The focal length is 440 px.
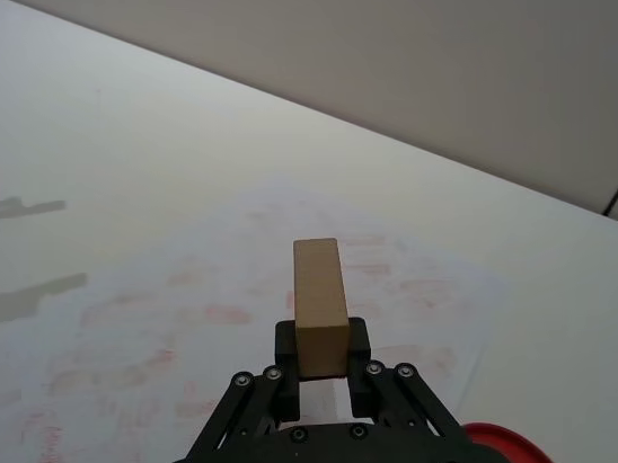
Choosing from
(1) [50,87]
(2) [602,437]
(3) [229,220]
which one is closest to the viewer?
(2) [602,437]

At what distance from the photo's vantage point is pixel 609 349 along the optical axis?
0.30 m

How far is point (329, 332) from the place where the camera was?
0.15m

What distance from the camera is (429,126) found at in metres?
0.48

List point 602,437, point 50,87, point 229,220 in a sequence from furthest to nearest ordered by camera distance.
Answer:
point 50,87 > point 229,220 > point 602,437

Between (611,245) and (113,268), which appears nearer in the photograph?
(113,268)

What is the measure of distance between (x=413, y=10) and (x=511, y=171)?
196 millimetres

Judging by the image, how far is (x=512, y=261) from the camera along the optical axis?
1.147ft

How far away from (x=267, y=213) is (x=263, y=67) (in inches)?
11.30

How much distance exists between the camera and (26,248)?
0.29m

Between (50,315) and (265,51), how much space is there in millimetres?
411

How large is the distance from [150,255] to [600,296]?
33.2cm

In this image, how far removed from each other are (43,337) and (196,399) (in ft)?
0.31

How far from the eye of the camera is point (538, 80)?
0.42 m

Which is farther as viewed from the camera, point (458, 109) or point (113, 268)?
point (458, 109)

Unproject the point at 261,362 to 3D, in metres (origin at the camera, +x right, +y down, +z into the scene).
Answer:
(-0.027, 0.073, 0.250)

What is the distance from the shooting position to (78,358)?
239 mm

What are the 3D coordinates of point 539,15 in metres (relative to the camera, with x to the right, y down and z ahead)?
(0.211, -0.198, 0.394)

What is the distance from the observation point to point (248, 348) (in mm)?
255

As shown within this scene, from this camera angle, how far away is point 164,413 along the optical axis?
220 millimetres

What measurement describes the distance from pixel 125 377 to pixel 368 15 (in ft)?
1.38

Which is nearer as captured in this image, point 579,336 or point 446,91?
point 579,336

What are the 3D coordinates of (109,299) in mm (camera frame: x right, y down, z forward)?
(-120, 41, 268)
